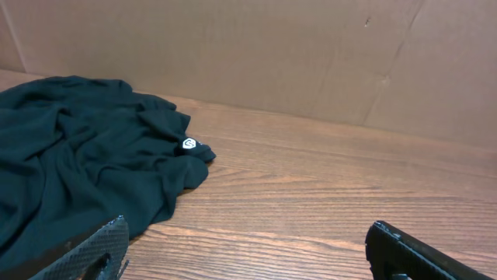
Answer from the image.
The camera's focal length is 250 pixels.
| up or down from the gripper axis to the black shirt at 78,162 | down |
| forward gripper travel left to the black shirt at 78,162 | 19 cm |
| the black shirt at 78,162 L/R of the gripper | left |
